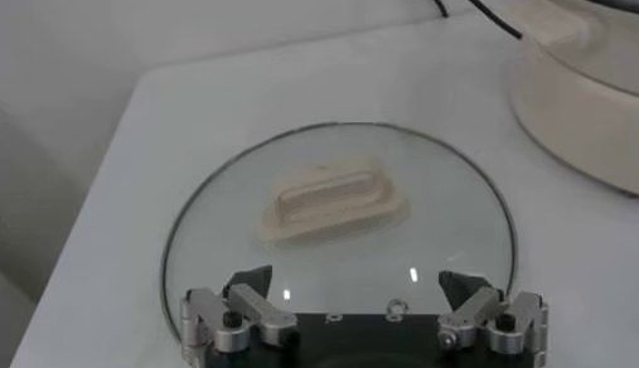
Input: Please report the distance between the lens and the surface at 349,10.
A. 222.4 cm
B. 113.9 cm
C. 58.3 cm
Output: C. 58.3 cm
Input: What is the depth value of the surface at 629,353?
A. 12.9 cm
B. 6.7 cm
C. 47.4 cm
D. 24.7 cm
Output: D. 24.7 cm
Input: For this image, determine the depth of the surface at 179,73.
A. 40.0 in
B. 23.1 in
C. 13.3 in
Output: B. 23.1 in
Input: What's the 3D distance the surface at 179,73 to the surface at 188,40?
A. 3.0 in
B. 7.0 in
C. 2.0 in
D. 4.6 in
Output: C. 2.0 in
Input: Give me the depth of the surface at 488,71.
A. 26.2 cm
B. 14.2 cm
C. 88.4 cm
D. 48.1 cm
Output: D. 48.1 cm
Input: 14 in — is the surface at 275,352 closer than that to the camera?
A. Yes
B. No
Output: A. Yes
